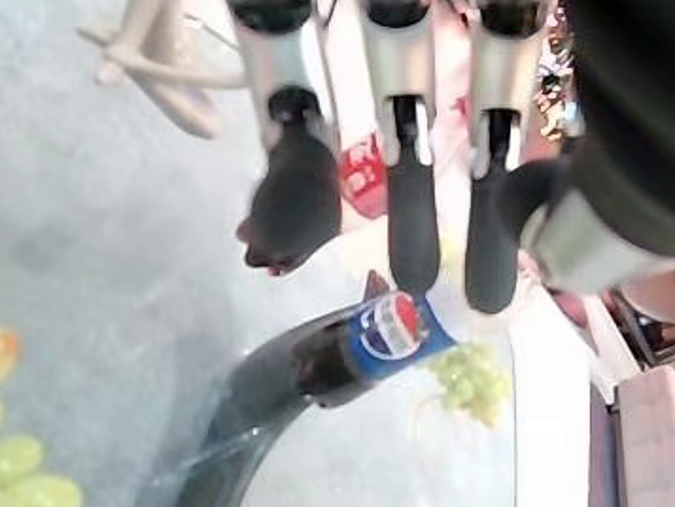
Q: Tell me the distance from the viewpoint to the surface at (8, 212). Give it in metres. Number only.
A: 0.369
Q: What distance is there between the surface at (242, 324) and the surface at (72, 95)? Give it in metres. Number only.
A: 0.190
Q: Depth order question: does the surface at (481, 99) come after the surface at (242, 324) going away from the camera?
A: No
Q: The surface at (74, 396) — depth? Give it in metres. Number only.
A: 0.347
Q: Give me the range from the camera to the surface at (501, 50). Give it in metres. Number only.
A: 0.118
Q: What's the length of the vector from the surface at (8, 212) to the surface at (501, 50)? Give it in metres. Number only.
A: 0.328
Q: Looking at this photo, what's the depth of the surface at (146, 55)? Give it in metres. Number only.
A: 0.484
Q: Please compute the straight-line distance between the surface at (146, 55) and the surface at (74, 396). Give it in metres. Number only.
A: 0.262
